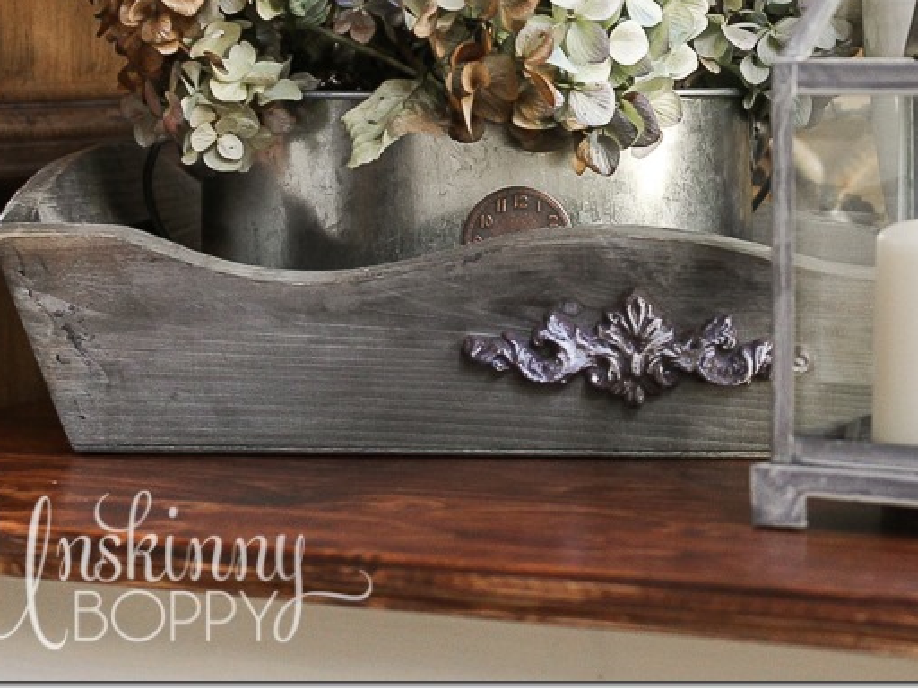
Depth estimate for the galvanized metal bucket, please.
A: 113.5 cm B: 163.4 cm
A: 113.5 cm
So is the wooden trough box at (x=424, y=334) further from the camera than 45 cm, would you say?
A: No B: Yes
B: Yes
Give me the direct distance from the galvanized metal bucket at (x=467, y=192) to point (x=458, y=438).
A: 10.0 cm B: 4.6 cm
A: 10.0 cm
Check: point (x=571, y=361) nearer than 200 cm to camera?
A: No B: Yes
B: Yes
